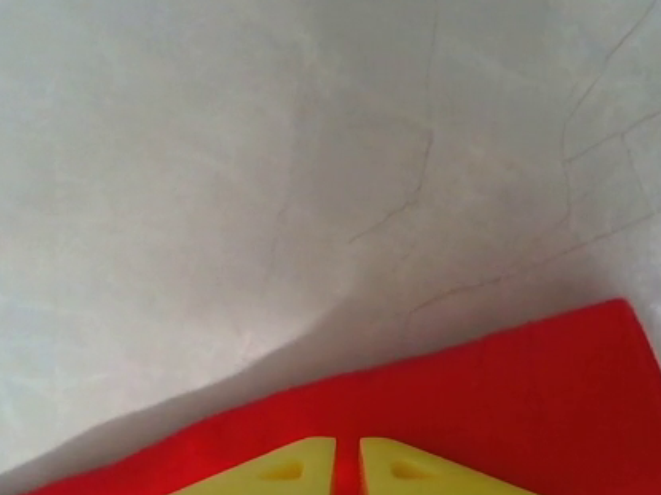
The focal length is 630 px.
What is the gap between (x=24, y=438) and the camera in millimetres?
133

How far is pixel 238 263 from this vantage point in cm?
10.6

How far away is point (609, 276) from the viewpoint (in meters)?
0.096

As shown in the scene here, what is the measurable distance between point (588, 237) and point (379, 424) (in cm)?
4.4

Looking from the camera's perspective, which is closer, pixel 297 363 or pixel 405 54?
pixel 405 54

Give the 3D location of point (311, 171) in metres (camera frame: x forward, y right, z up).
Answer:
(0.097, -0.003, 0.012)

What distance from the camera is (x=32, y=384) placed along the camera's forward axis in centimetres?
12.6

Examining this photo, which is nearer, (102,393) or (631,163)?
(631,163)

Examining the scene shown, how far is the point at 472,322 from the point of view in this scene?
0.341 ft

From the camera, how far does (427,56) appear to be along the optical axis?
87 millimetres

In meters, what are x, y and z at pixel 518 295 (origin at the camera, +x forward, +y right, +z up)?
(0.100, 0.030, -0.008)

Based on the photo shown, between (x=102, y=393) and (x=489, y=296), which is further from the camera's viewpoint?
(x=102, y=393)

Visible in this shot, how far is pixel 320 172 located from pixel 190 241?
2.6 centimetres

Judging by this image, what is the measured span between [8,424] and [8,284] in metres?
0.035

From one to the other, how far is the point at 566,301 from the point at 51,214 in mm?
88

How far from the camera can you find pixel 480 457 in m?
0.096

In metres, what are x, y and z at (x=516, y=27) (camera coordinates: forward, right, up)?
(0.084, 0.025, 0.030)

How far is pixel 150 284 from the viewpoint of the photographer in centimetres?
11.1

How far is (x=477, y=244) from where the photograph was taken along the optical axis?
0.098 metres

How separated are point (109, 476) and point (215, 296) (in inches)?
1.91
